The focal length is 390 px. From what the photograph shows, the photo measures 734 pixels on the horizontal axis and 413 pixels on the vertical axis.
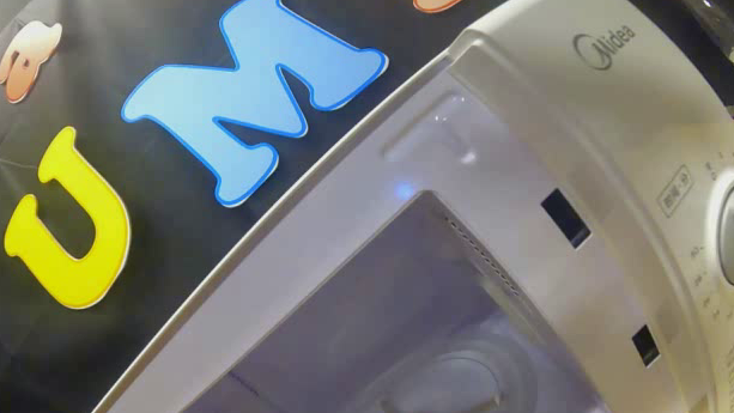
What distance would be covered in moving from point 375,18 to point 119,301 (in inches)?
25.97

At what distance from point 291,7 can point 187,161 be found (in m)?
0.331

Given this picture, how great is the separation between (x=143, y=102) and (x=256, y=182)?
26.4 centimetres

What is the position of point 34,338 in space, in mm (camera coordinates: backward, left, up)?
(-530, 659, -254)

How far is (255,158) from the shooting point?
540 mm

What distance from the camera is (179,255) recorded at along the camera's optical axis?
0.538 m

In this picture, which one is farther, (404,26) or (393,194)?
(404,26)

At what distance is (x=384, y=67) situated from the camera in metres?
0.540

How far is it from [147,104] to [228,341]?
59.9 centimetres

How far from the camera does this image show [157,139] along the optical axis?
54.8 cm

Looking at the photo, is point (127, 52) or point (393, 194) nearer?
point (393, 194)

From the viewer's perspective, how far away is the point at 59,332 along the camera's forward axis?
1.744 ft

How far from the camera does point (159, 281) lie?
1.759 ft

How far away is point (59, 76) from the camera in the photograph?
0.572m

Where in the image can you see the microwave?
[608, 153]

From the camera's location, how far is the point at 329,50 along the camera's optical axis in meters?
0.545

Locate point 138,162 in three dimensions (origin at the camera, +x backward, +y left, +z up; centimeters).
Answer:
(-54.7, 35.1, 10.1)
